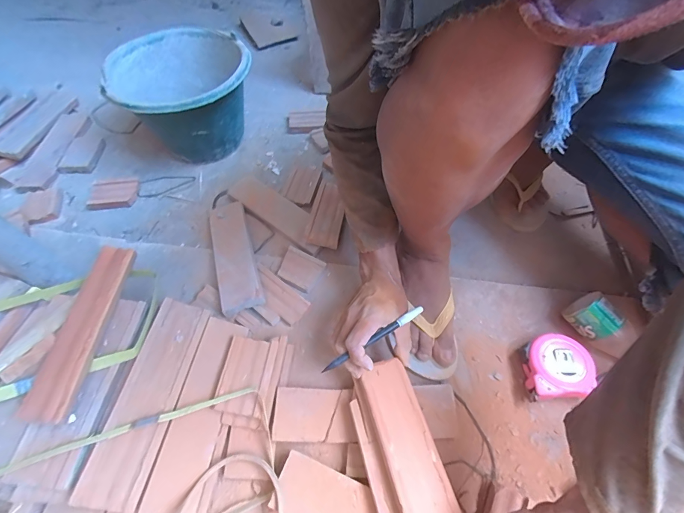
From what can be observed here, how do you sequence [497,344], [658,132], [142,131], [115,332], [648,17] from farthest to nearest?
[142,131], [497,344], [115,332], [658,132], [648,17]

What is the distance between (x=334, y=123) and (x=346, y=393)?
0.354m

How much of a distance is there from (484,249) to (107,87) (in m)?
0.735

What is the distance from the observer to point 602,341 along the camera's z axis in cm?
48.5

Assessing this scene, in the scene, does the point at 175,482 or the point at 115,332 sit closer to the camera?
the point at 175,482

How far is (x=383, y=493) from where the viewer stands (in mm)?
374

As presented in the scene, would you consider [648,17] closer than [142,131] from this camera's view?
Yes

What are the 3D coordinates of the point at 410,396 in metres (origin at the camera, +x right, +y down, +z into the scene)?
(0.086, 0.175, 0.423)

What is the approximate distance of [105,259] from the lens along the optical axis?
46.8cm

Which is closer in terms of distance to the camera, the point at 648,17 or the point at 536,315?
the point at 648,17

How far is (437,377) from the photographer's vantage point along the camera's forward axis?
19.08 inches

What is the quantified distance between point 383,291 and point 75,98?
3.099ft

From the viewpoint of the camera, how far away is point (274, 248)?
621mm

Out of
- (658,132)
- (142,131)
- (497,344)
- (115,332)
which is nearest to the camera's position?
(658,132)

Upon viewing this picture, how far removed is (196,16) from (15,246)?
103.4 centimetres

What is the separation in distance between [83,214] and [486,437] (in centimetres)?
79.5

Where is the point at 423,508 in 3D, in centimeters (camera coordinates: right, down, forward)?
(8.5, 26.3, 35.2)

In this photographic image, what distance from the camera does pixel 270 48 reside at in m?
0.968

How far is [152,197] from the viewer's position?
2.248 feet

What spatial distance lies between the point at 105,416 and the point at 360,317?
0.320 meters

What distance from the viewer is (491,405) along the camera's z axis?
1.546 feet

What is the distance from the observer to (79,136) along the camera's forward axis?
0.764 meters

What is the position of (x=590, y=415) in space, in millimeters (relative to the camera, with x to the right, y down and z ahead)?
(222, 142, 301)
